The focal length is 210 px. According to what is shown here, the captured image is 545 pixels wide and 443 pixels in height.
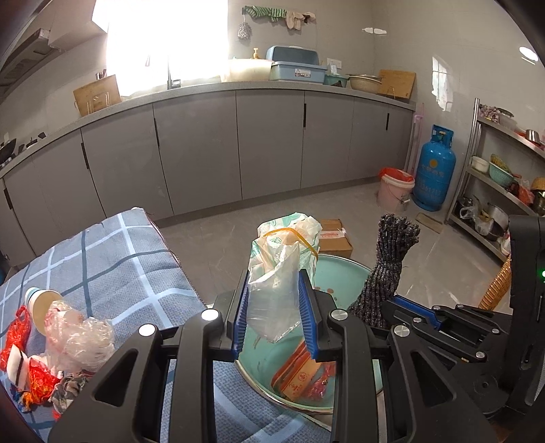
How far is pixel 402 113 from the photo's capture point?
4.574ft

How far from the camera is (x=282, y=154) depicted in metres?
1.218

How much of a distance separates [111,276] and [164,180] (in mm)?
891

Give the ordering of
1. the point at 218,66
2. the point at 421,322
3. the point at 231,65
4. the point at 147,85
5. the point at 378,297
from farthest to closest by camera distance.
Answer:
the point at 218,66 > the point at 147,85 > the point at 231,65 > the point at 378,297 > the point at 421,322

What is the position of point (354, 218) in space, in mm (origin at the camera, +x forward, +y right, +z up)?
(1263, 518, 36)

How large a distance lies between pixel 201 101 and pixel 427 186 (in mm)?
1593

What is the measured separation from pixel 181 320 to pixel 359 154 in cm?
160.0

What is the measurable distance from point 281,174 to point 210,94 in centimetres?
65.2

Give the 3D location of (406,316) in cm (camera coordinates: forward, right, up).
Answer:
(13.0, 10.5, -7.3)

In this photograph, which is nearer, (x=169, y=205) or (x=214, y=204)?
(x=169, y=205)

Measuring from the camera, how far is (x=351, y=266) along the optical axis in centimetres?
28.7

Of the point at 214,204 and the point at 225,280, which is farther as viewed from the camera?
the point at 214,204

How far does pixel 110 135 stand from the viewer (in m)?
0.743

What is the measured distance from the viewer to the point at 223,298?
0.090 metres

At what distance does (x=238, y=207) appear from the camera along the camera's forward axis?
130.7 cm

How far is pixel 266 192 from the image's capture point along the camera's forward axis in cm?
132.3

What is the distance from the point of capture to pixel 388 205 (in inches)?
51.39

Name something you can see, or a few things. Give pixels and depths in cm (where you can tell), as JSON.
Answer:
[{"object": "checked cloth", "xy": [102, 259], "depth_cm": 27.4}, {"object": "teal basin", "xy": [344, 273], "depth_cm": 29.9}, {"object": "paper cup", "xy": [41, 303]}]
